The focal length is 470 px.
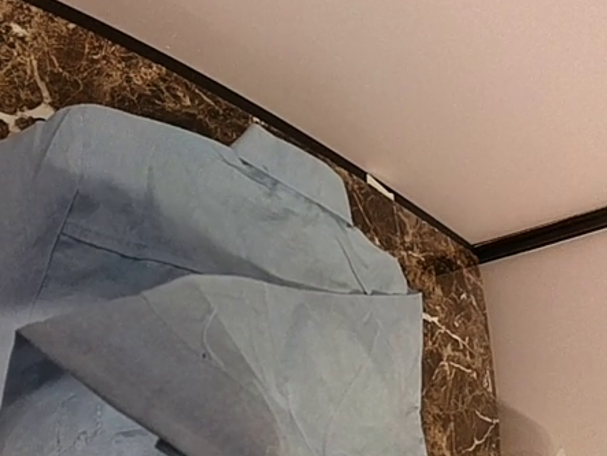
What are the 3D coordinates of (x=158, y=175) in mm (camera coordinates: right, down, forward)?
(-91, -34, 285)

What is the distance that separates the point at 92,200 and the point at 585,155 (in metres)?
0.626

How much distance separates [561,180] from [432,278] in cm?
26.5

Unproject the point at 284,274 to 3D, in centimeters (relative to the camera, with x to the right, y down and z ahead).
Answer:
(-1.5, 3.6, 36.3)

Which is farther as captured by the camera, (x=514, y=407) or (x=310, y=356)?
(x=514, y=407)

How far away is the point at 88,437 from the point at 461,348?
55.3 centimetres

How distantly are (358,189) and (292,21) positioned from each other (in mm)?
219

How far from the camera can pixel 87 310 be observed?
0.226 m

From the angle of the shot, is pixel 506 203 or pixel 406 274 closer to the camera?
pixel 406 274

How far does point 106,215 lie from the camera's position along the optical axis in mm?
252

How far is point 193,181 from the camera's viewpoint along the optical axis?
12.23 inches

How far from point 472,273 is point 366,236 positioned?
1.142ft

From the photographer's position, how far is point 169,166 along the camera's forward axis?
29.3 centimetres

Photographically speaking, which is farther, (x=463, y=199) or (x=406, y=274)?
(x=463, y=199)

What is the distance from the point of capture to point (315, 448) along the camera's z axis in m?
0.339

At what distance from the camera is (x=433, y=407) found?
1.730ft

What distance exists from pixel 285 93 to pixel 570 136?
0.375 m

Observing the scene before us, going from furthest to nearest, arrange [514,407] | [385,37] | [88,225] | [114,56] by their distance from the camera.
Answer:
[514,407] → [385,37] → [114,56] → [88,225]

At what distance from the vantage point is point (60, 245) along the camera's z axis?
0.747ft

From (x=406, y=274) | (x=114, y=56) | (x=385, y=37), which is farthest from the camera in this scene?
(x=406, y=274)

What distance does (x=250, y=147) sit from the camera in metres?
0.361

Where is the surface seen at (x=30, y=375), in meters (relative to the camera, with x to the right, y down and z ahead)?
(-0.138, 0.073, 0.201)

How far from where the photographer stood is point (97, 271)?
0.244 metres
